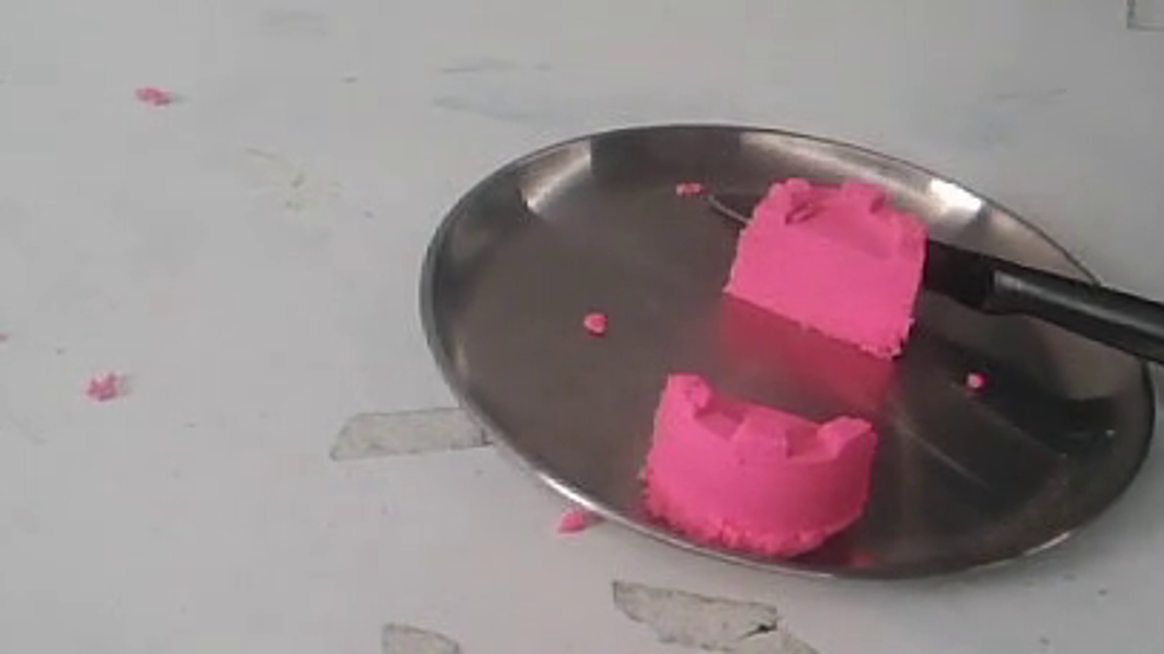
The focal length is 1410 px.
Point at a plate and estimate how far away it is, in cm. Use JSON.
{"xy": [1013, 425], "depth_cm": 48.8}
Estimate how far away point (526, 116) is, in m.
0.616
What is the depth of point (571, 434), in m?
0.457
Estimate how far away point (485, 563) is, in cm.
41.2
